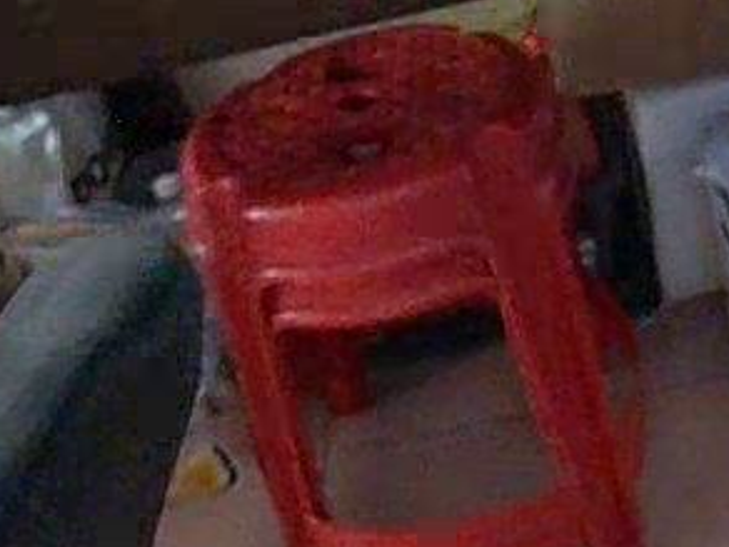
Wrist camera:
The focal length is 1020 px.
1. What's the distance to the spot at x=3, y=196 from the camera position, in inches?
around 44.2 inches
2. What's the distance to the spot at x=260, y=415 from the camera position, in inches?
around 33.6 inches
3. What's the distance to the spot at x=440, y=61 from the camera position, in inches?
around 32.6 inches
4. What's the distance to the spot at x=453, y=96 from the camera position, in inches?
around 30.7 inches
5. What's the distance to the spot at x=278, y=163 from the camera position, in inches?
around 30.0 inches
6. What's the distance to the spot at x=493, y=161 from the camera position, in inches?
around 28.3 inches
